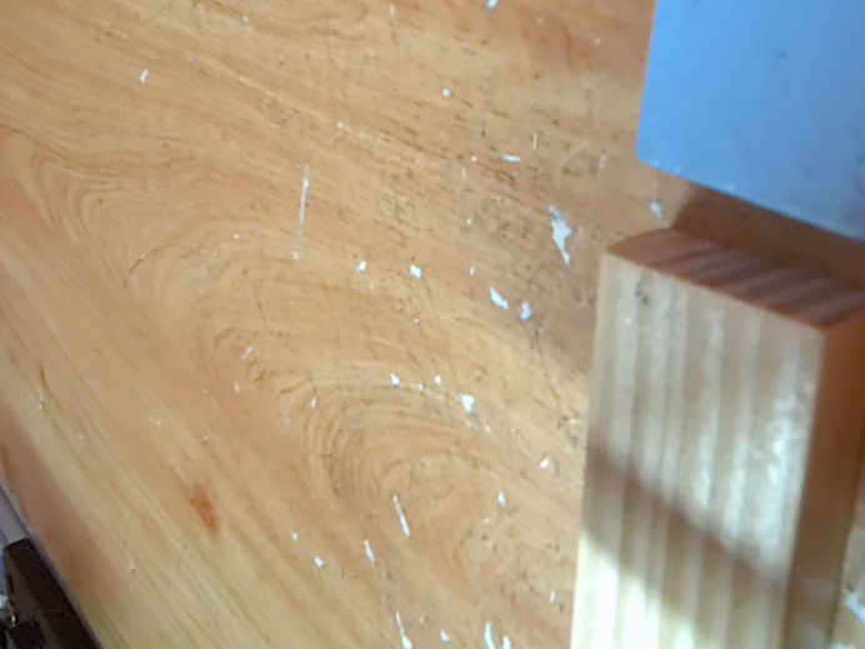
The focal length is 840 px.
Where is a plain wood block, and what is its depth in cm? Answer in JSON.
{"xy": [734, 339], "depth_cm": 8.8}
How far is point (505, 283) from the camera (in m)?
0.134
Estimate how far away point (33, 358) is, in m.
0.325
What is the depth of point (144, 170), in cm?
22.2
